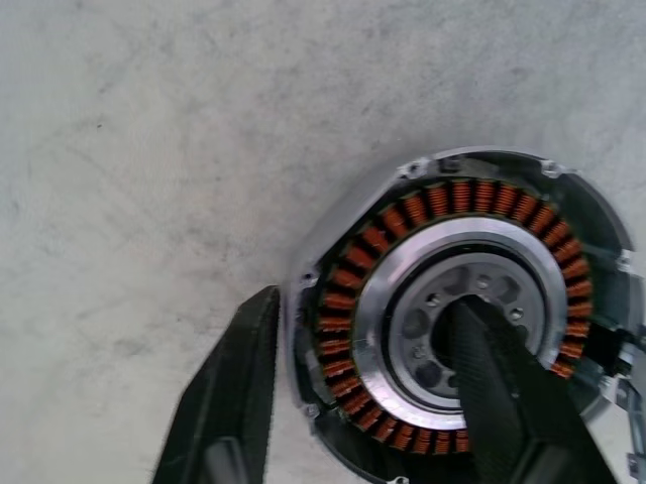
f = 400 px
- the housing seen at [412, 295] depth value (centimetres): 9.0
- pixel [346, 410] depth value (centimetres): 9.4
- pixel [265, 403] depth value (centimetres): 7.8
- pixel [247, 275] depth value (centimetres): 10.3
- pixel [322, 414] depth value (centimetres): 9.4
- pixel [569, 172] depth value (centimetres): 9.3
